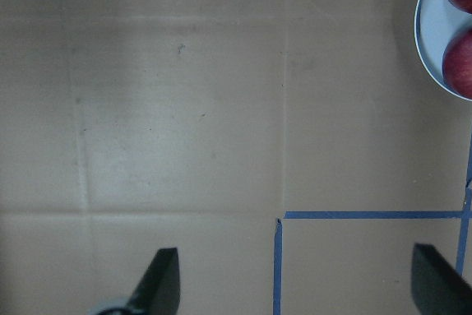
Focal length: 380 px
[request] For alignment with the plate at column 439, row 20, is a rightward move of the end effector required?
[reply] yes
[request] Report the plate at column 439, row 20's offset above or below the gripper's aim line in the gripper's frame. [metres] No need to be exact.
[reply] up: 0.14 m
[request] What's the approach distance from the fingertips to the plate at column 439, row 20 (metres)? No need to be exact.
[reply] about 0.29 m
